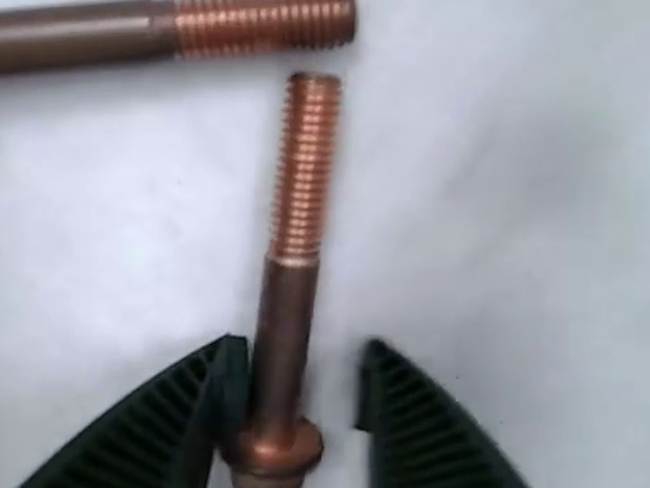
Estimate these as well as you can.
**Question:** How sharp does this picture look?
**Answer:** It's rather soft and slightly blurry, especially around the gripper fingers.

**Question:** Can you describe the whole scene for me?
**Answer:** Two dark black ribbed gripper fingers reach in from the bottom of the view, with a copper-coloured bolt standing out between them. Another similar bolt lies across the top left, partly out of view. Everything is set against a plain, pale whitish surface.

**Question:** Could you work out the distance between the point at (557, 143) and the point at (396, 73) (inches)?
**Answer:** 1.4

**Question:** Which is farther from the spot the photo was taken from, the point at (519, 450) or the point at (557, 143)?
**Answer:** point at (519, 450)

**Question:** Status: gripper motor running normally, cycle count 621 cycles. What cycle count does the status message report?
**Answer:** 621 cycles

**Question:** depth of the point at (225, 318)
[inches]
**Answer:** 5.5

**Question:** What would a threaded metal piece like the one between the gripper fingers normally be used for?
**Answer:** Fastening parts together

